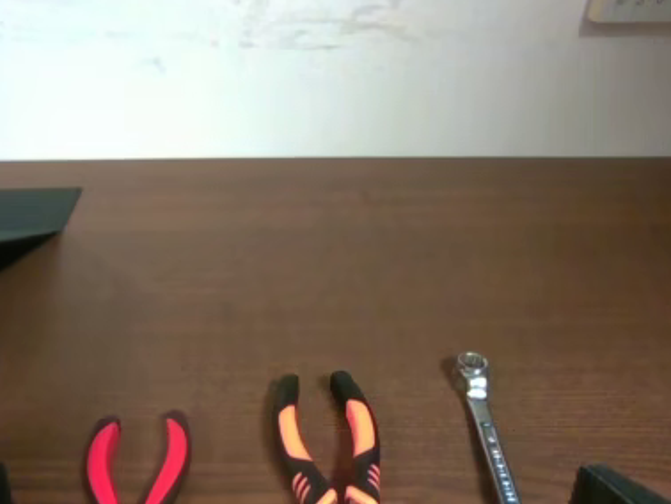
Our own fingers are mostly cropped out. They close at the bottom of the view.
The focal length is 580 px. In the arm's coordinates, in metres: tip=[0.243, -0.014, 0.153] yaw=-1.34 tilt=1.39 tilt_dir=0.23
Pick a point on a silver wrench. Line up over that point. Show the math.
Silver wrench: at (469, 361)
Where the gripper would land: below the picture
Error right in the picture ≈ 0.109 m
Error up in the picture ≈ 0.202 m
Picture right, in the arm's axes = (cos(yaw), sin(yaw)) = (cos(-1.34), sin(-1.34)) = (0.229, -0.973)
Picture up, in the arm's axes = (-sin(yaw), cos(yaw)) = (0.973, 0.229)
Move = error right · picture right + error up · picture up = 0.109 · (0.229, -0.973) + 0.202 · (0.973, 0.229) = (0.222, -0.060) m
Target = tip + move = (0.243, -0.014) + (0.222, -0.060) = (0.465, -0.074) m
Distance to move = √(0.222² + (-0.060)²) = 0.230 m
Already lined up (within 0.02 m)? 0.230 ≥ 0.02, so no
